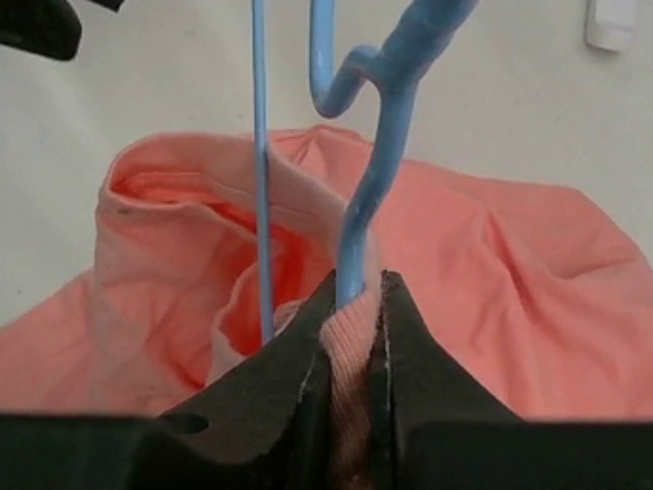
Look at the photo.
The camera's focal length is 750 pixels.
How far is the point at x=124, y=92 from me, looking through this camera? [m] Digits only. 0.476
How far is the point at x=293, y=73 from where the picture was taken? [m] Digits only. 0.492
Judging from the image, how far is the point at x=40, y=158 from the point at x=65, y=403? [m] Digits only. 0.146
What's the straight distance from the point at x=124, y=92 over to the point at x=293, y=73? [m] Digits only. 0.108
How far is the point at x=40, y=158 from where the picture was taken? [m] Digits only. 0.461
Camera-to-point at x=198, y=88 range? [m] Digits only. 0.483
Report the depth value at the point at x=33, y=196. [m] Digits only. 0.456
